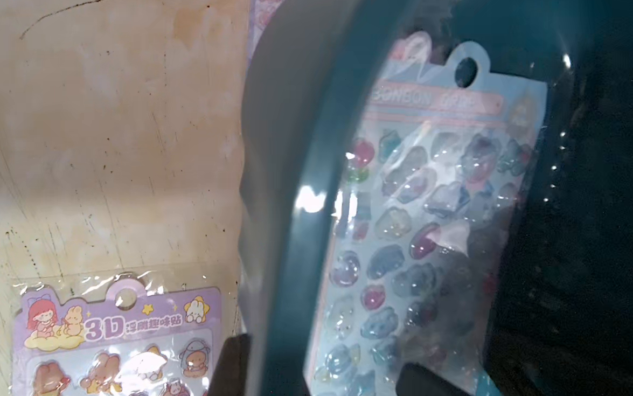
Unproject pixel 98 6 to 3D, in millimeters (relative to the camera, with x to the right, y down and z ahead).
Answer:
(-106, -87, 153)

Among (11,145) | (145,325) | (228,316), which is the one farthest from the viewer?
(228,316)

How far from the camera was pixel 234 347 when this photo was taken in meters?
0.089

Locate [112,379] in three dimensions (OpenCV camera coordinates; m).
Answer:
(-0.096, 0.080, 0.164)

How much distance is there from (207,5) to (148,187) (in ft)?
0.315

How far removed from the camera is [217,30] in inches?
7.18

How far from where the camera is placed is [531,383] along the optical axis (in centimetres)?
17.4

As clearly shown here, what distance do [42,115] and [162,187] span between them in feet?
0.206

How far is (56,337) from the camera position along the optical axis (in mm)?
152

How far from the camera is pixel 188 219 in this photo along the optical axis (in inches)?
7.04

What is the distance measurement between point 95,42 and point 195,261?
0.113 meters

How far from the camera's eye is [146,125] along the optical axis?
0.167 meters

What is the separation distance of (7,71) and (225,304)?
148 millimetres

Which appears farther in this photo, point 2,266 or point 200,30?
point 200,30

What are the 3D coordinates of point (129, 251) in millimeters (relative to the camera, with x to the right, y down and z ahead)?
(-91, 25, 166)

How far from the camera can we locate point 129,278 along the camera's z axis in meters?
0.166

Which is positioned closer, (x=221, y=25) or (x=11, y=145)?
(x=11, y=145)

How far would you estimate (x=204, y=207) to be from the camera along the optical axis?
0.183m

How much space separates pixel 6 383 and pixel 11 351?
0.041 ft

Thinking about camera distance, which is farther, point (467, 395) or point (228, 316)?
point (228, 316)

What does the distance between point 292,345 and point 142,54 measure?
0.513 ft

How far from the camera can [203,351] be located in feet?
0.608

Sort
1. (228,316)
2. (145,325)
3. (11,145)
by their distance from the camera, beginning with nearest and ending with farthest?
(11,145), (145,325), (228,316)
